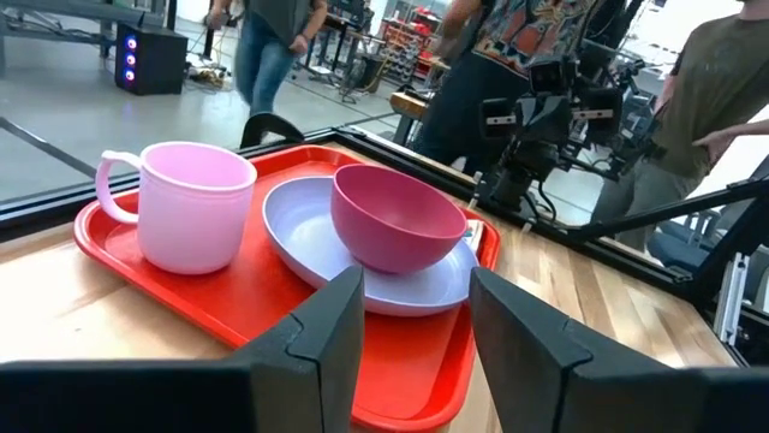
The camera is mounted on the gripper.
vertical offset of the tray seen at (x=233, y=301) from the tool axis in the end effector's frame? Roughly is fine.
down by 12 centimetres
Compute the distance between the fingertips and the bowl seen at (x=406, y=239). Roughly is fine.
24 centimetres
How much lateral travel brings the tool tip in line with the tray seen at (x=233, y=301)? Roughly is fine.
left by 14 centimetres
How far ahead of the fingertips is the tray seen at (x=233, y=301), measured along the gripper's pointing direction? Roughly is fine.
18 centimetres
